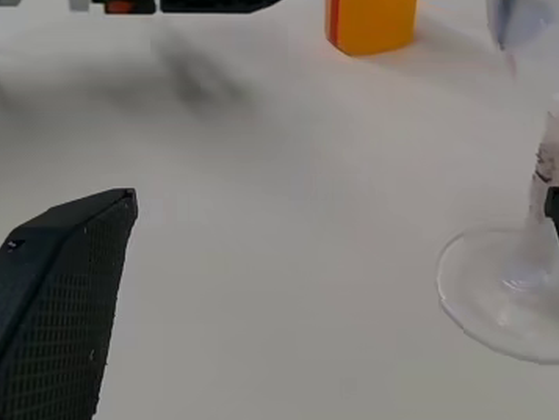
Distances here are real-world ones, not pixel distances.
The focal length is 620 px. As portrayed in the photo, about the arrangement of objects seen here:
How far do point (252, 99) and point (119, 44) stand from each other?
12.5 centimetres

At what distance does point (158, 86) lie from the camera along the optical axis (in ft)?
1.23

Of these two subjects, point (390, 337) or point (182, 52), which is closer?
point (390, 337)

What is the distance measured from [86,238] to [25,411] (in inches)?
0.93

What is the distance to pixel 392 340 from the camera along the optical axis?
0.23 m

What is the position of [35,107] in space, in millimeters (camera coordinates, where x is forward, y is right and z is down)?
(355, -143, -60)

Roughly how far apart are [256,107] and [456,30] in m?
0.18

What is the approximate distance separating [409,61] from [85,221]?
0.35m

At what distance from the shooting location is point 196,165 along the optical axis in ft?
1.01

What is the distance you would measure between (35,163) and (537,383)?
0.809 feet

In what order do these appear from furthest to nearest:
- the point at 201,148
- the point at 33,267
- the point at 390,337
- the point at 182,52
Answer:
1. the point at 182,52
2. the point at 201,148
3. the point at 390,337
4. the point at 33,267

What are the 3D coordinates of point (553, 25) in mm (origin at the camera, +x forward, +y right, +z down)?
(162, 74, -50)

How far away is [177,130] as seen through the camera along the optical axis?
1.095ft

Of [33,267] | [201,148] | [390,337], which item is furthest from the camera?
[201,148]

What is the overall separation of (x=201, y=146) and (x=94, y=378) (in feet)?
0.80

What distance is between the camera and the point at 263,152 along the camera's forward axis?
31.8 cm

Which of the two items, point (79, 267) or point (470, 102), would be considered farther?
point (470, 102)

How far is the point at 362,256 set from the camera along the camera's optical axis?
0.849ft

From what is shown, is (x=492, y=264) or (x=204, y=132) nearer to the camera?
(x=492, y=264)

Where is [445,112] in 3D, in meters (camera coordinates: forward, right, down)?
(0.350, 0.095, -0.056)

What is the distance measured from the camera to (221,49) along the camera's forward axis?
0.42 meters

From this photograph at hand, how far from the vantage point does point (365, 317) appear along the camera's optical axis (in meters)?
0.23

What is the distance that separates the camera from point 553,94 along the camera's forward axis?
17.8cm
